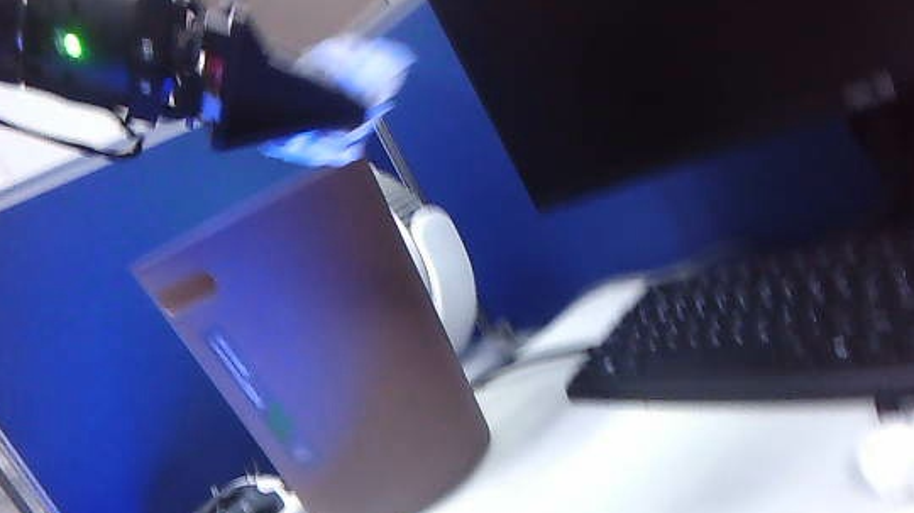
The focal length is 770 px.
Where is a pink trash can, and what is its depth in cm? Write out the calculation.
Position in the image: (330, 368)
Edge pixels: (244, 206), (414, 512)
Span in pixels = √((414 - 244)² + (512 - 206)²) = 350 px
Actual span ≈ 25.4 cm
Distance = focal length · actual span / span in pixels = 770 · 25.4 / 350 = 55.9 cm
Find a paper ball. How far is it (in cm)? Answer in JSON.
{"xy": [904, 459], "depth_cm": 35.0}
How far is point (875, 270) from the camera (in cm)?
50.2
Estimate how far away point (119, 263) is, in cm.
83.9
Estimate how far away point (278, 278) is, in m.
0.516
